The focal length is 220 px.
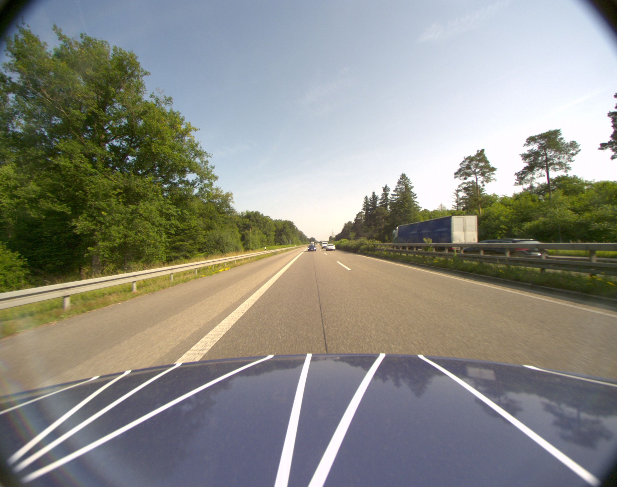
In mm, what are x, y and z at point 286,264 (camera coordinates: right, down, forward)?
(-1909, 1527, 17867)

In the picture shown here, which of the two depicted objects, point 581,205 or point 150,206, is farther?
point 581,205

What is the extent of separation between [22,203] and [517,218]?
196 feet

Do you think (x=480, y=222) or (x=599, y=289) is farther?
(x=480, y=222)

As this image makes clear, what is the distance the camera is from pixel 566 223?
27.4 meters

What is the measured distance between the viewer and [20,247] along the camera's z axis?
20.2 meters

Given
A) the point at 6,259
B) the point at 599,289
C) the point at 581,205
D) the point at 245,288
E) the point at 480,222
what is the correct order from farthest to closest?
the point at 581,205 → the point at 480,222 → the point at 6,259 → the point at 245,288 → the point at 599,289

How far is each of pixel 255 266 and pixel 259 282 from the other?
25.6 ft

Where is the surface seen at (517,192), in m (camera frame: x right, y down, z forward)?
(53.32, -13.79, 55.59)

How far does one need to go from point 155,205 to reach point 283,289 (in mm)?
12761

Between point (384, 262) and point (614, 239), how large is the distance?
2695 centimetres

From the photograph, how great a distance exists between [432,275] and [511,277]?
297 centimetres

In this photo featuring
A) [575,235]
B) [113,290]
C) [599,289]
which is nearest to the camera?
[599,289]

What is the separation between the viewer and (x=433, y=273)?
1109cm

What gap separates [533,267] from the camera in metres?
7.49

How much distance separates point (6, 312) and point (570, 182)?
72.1 metres

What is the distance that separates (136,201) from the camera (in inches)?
677

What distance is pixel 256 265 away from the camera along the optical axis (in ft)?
58.2

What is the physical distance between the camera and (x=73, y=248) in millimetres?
25048

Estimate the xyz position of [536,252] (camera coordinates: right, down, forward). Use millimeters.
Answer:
(7816, 213, 7474)

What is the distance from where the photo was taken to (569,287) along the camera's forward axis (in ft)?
19.0

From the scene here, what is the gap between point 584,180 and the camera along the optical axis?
42861mm
